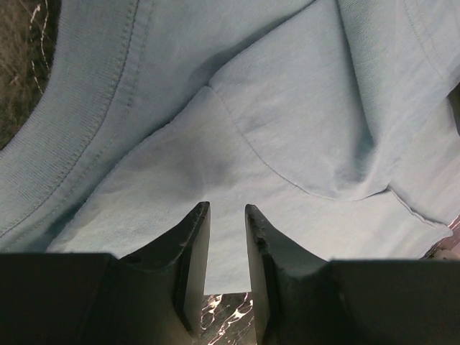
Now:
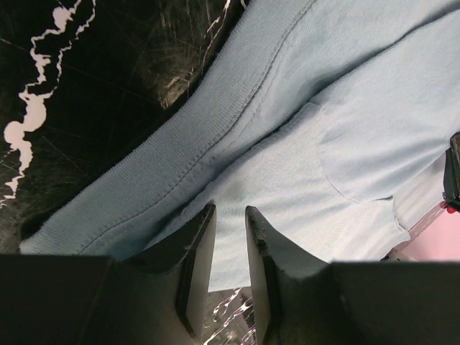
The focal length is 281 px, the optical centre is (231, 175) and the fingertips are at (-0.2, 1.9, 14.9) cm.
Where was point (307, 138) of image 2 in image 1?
[221, 126]
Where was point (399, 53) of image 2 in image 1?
[314, 19]
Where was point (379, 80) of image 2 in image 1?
[302, 52]
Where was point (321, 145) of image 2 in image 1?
[247, 133]
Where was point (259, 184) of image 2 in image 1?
[182, 180]
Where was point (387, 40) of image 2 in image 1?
[288, 7]
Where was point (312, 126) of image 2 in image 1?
[217, 112]
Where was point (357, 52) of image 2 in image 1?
[252, 24]
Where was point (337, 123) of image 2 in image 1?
[261, 106]
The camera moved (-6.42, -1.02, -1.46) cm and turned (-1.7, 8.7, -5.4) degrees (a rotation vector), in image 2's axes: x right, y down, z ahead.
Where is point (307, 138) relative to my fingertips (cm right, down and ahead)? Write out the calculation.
Match in image 1: (221, 126)
Lens distortion: small
Corrected for the turn = (221, 126) rotated by (1.7, -8.7, 5.4) degrees = (183, 114)
Disparity in x = 183 - 307 = -124 px
Pixels from centre = 183 - 231 = -48 px
Depth = (focal length * move right - pixels from centre * move ahead) / disparity = (281 * (-6.42) - (-48) * (-1.46)) / (-124) = (-1804.02 - 70.08) / (-124) = -1874.1 / (-124) = 15.1 cm
Right of the camera = (x - centre x) * depth / focal length = (307 - 231) * 15.1 / 281 = 4.1 cm
Down from the camera = (y - centre y) * depth / focal length = (138 - 175) * 15.1 / 281 = -2.0 cm
From the fingertips = (right, down, depth) - fingertips = (4.1, -2.0, 15.1) - (-0.2, 1.9, 14.9) = (4.3, -3.9, 0.2) cm
Between the fingers? no
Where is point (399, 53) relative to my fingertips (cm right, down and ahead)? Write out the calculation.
Match in image 1: (314, 19)
Lens distortion: small
Corrected for the turn = (314, 19) rotated by (1.7, -8.7, 5.4) degrees = (285, 20)
Disparity in x = 285 - 399 = -114 px
Pixels from centre = 285 - 231 = 54 px
Depth = (focal length * move right - pixels from centre * move ahead) / disparity = (281 * (-6.42) - 54 * (-1.46)) / (-114) = (-1804.02 - (-78.84)) / (-114) = -1725.18 / (-114) = 15.1 cm
Right of the camera: about 9.2 cm
Down from the camera: about -6.6 cm
From the fingertips = (right, down, depth) - fingertips = (9.2, -6.6, 15.1) - (-0.2, 1.9, 14.9) = (9.4, -8.5, 0.2) cm
Between the fingers? no
